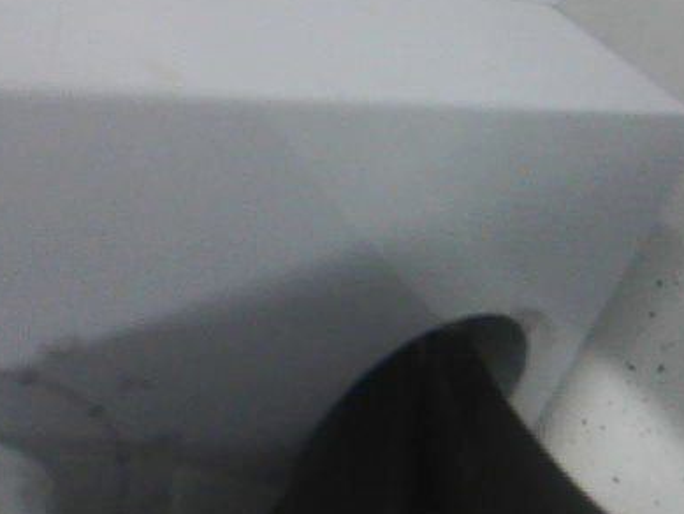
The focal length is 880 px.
Relative to the camera, is pixel x=586, y=462 nearer than pixel x=287, y=451? (Y/N)
N
Which one is less deep in the scene, pixel x=533, y=132 or pixel x=589, y=0?
Pixel x=533, y=132
Assess if pixel x=429, y=481 is at a larger distance from the camera than pixel x=101, y=199. (Y/N)
Y
How far from the camera would you say pixel x=493, y=455 is?
8.9 centimetres
What's the length of the vector from pixel x=429, y=481 to pixel x=586, y=462?
7.0 centimetres
Can you estimate how far pixel x=493, y=455 is from pixel x=533, y=132?
3.2 centimetres
